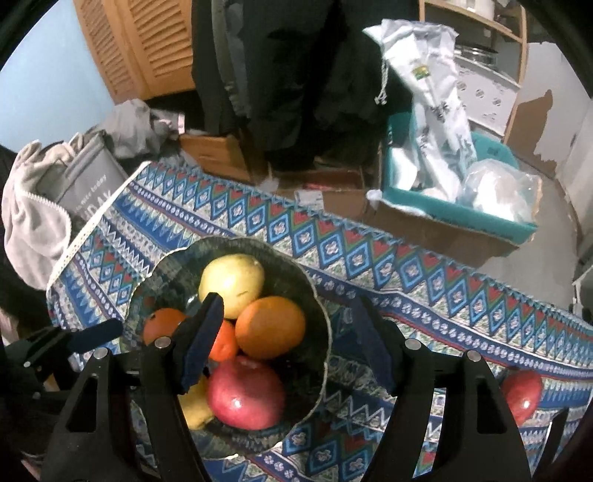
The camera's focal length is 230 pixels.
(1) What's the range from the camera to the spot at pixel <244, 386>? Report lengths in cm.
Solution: I'd estimate 15.4 cm.
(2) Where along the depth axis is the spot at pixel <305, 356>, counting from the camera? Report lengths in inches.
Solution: It's roughly 8.5 in from the lens.
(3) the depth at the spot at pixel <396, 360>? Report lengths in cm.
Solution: It's about 6.5 cm away.
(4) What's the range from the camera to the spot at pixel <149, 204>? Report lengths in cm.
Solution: It's roughly 38.6 cm from the lens.
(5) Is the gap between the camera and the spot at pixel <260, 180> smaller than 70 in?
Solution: yes
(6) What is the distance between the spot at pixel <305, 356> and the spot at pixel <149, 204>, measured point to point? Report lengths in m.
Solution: Just about 0.385 m.
